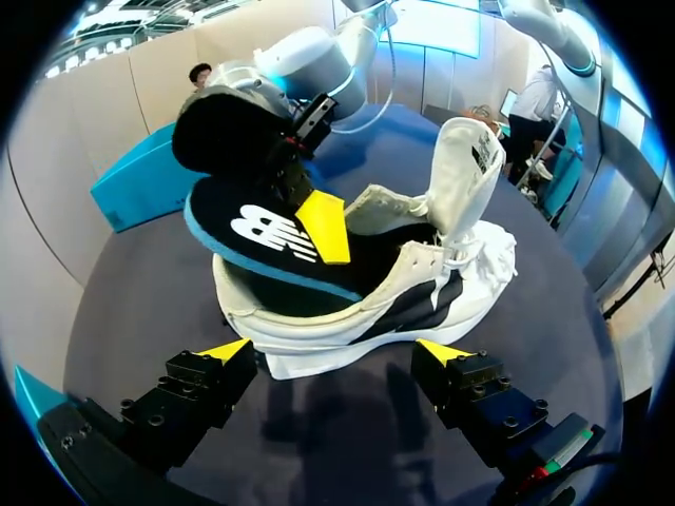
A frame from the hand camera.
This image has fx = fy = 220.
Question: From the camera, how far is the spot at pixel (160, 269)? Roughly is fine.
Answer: Roughly 26 centimeters.

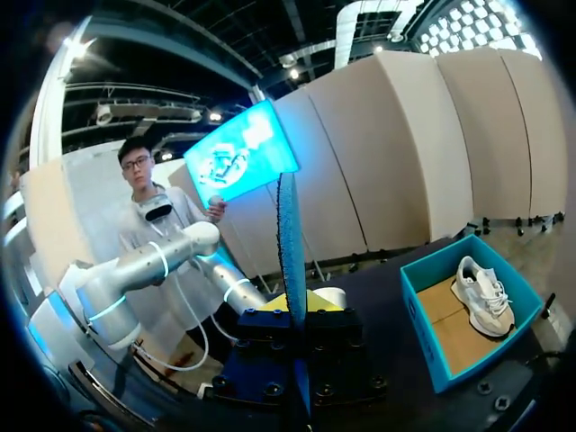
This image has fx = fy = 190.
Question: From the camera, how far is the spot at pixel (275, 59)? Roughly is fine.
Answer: Roughly 373 centimeters.

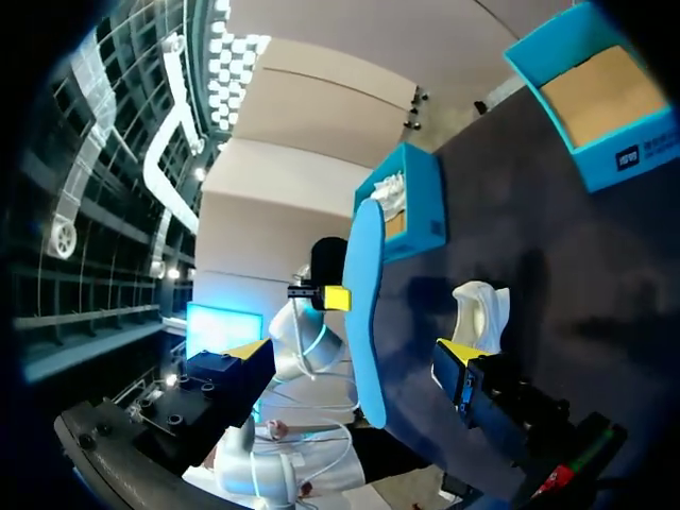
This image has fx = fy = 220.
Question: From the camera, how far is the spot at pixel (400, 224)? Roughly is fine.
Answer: Roughly 81 centimeters.

